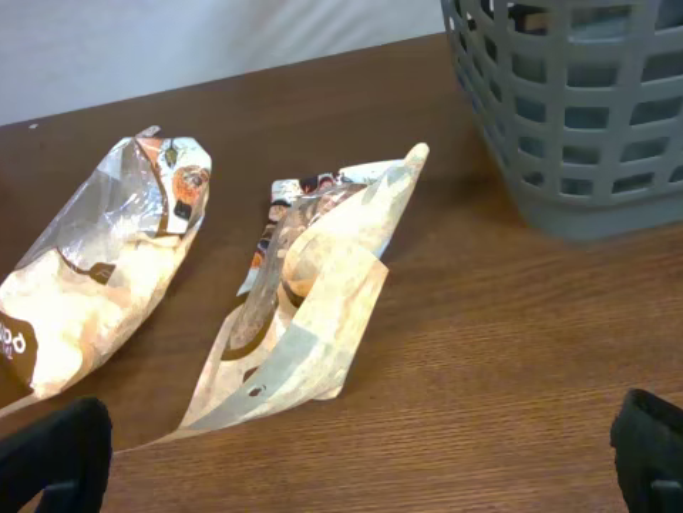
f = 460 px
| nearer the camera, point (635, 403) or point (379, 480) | Point (635, 403). |
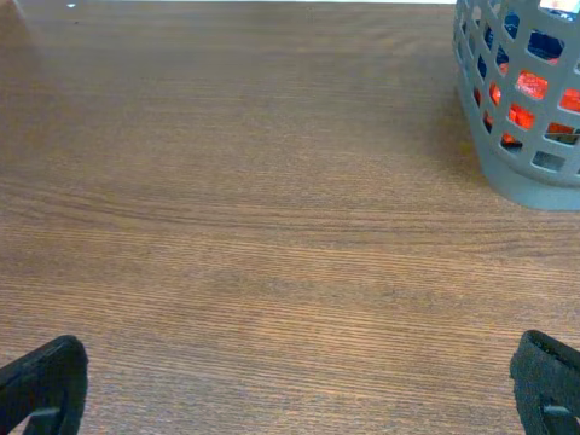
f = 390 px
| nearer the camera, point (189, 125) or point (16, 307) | Point (16, 307). |
